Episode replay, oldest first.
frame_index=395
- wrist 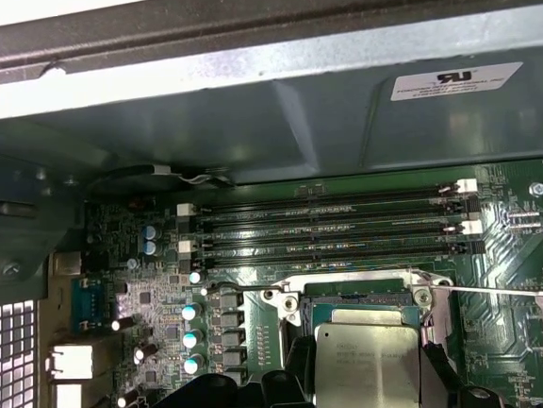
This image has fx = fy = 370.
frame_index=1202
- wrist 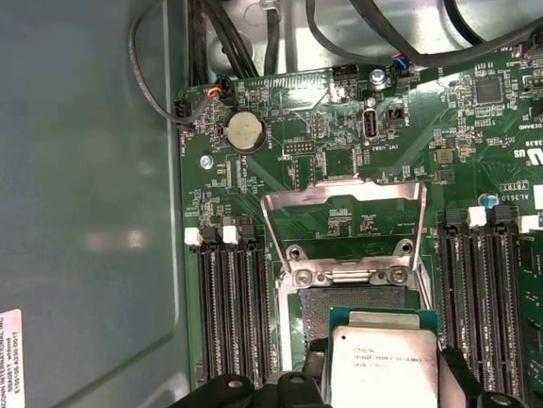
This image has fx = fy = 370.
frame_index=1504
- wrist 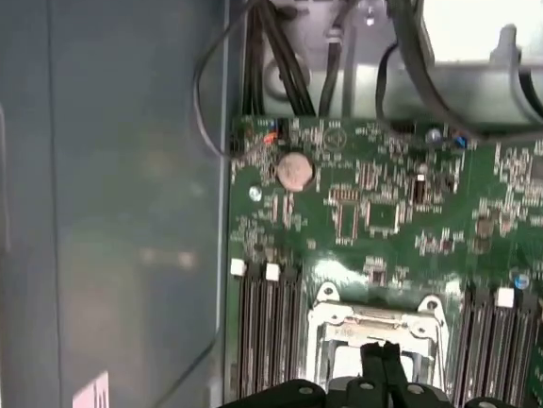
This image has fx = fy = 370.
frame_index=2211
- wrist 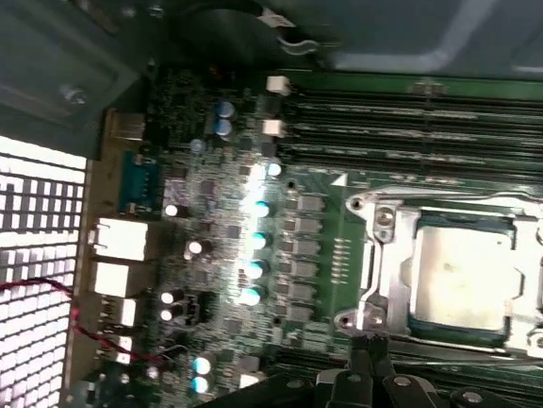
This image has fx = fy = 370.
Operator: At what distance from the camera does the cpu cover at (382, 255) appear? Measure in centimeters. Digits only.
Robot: 16.5
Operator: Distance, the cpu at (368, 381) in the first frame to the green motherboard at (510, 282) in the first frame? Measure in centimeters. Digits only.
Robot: 10.0
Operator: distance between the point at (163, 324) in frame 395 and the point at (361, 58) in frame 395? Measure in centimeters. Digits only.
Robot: 19.9
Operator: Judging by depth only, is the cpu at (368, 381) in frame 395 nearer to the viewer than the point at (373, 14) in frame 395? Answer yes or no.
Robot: no
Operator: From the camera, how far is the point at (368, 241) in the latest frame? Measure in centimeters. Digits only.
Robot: 16.9
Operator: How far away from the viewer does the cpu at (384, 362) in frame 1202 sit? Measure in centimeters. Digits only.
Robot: 14.1
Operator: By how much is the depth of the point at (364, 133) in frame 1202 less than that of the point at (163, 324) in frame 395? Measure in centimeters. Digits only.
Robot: 4.9
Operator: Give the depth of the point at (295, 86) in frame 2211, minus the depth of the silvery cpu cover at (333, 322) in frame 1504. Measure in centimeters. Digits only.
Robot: -2.9
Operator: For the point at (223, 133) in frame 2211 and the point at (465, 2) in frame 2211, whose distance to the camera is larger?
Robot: point at (223, 133) in frame 2211
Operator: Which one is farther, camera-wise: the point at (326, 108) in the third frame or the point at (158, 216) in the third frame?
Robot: point at (326, 108) in the third frame
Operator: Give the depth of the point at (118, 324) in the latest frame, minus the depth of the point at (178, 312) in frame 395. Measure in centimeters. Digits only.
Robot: -3.7
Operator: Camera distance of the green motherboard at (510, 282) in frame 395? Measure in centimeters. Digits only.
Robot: 18.6
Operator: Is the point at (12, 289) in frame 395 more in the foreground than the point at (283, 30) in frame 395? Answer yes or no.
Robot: no
